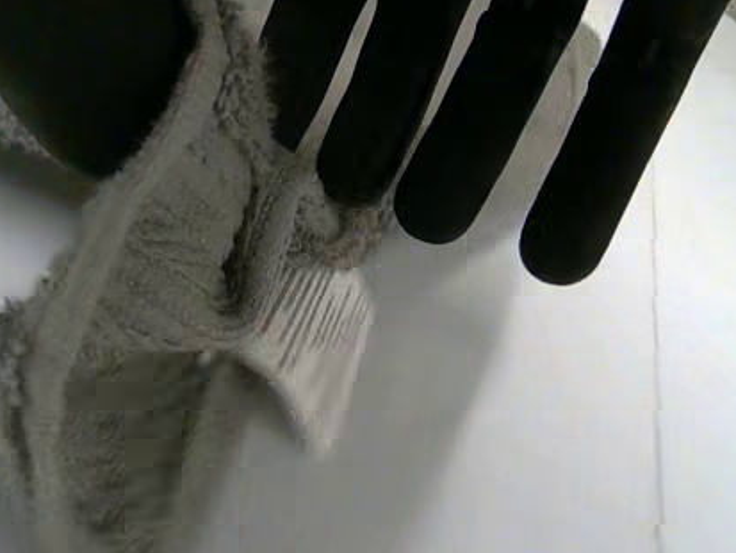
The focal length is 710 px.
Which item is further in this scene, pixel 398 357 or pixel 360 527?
pixel 398 357

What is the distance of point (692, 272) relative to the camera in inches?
10.94

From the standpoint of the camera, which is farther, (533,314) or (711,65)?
(711,65)

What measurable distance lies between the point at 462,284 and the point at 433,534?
0.080 meters

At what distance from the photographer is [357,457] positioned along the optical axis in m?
0.162

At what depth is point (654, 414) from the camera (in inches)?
8.50

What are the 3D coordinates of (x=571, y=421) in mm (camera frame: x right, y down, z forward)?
(57, 41, 199)

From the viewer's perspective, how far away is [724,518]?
0.201 meters

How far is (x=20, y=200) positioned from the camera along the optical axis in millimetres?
165

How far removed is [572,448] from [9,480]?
0.454 feet

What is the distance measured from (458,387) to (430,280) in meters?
0.036

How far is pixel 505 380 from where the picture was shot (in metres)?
0.198

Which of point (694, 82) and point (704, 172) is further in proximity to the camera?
point (694, 82)

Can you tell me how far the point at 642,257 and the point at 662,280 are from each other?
0.011 m

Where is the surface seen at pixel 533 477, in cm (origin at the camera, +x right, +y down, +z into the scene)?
(4.2, 5.1, 18.1)

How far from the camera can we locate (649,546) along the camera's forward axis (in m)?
0.183

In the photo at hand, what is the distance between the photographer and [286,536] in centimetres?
14.3
